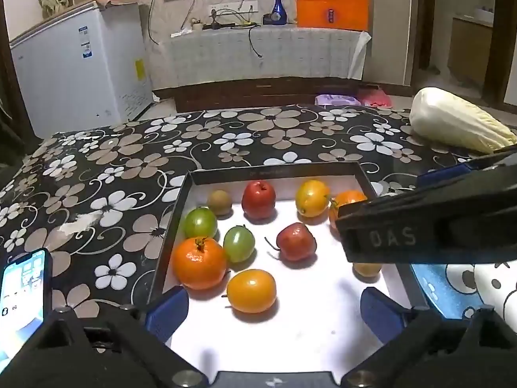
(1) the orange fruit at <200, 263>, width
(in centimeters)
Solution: Just about 4 cm.
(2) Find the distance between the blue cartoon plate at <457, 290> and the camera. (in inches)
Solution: 8 in.
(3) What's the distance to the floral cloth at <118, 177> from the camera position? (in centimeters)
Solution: Depth: 37 cm.
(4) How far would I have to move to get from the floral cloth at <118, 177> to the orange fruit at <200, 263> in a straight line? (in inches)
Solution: ~10 in
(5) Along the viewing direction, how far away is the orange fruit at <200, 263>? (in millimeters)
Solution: The camera is 209 mm from the orange fruit at <200, 263>.
